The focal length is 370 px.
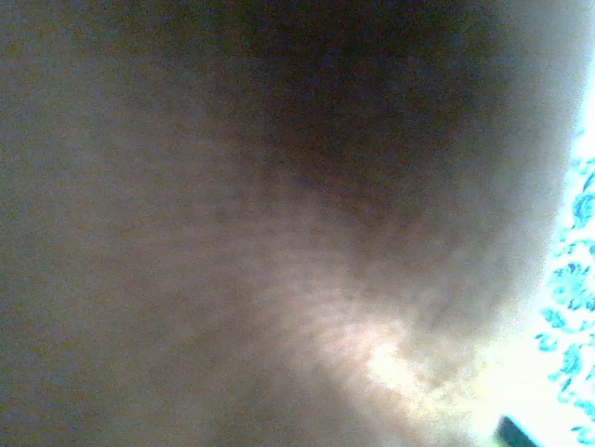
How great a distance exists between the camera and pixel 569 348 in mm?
225

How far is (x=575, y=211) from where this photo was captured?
0.214m

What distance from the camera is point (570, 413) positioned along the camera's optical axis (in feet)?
0.751

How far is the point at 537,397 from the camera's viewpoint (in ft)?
0.780

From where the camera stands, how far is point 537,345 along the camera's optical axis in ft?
0.772

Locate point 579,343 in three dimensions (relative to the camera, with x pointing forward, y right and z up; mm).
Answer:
(222, 173, -71)

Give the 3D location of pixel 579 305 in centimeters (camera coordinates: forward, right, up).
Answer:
(21.9, 17.1, -4.7)

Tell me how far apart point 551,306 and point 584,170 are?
3.35 inches

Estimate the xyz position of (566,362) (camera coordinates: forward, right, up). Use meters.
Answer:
(0.227, 0.169, -0.085)

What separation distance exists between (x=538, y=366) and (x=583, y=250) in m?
0.080

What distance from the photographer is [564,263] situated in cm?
22.2

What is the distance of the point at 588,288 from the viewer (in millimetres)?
217

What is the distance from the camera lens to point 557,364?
0.230m

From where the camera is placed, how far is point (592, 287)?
0.708ft
